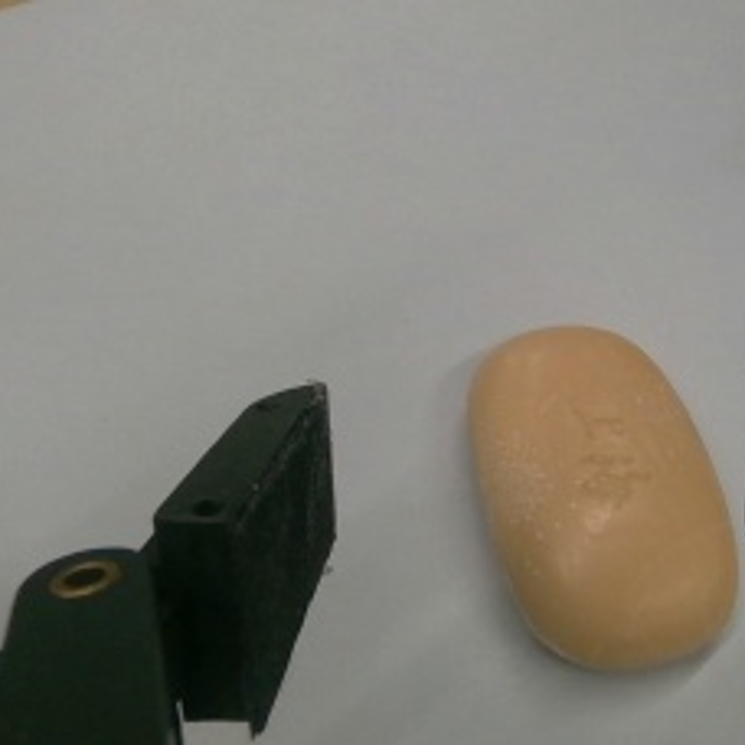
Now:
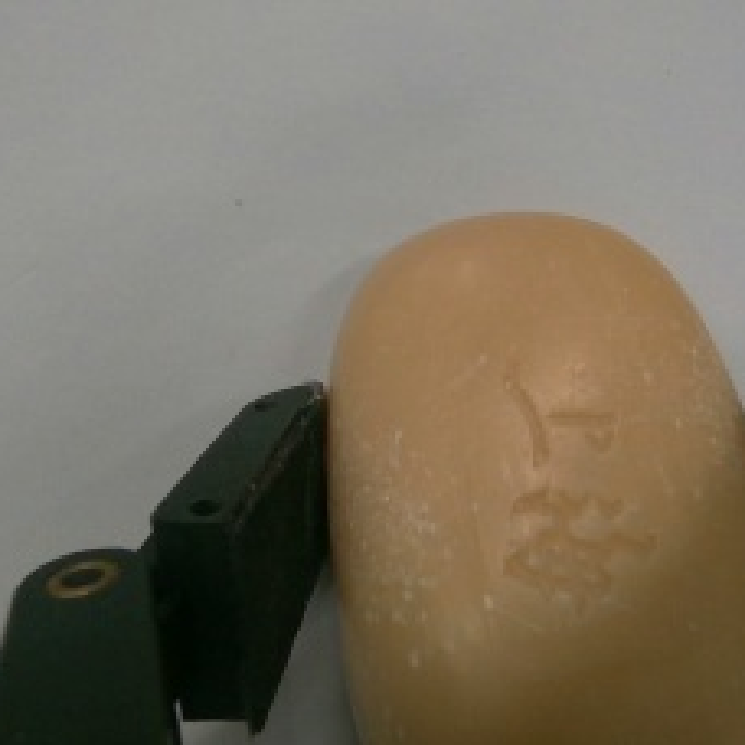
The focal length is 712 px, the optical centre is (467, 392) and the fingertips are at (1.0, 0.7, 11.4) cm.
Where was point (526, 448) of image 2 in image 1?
[583, 436]
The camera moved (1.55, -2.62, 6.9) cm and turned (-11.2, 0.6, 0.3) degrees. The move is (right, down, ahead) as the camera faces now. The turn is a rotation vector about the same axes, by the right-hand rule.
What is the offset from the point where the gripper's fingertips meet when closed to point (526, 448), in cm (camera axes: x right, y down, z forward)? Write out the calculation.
Match in image 1: (583, 436)
Lens distortion: small
Corrected for the turn = (583, 436) rotated by (11.2, -0.6, -0.3) degrees = (576, 296)
Parallax in y = 296 - 448 = -152 px
Pixels from centre = 296 - 392 = -96 px
Depth = (focal length × move down - pixels from centre × move ahead) / parallax = (712 × (-2.62) - (-96) × 6.9) / (-152) = (-1865.44 - (-662.4)) / (-152) = -1203.04 / (-152) = 7.9 cm
Right of the camera = (x - centre x) × depth / focal length = (526 - 467) × 7.9 / 712 = 0.7 cm
Down from the camera = (y - centre y) × depth / focal length = (448 - 392) × 7.9 / 712 = 0.6 cm
From the fingertips = (right, down, depth) - fingertips = (0.7, 0.6, 7.9) - (1.0, 0.7, 11.4) = (-0.3, -0.1, -3.5) cm
Would the fingertips close on that exact spot? maybe
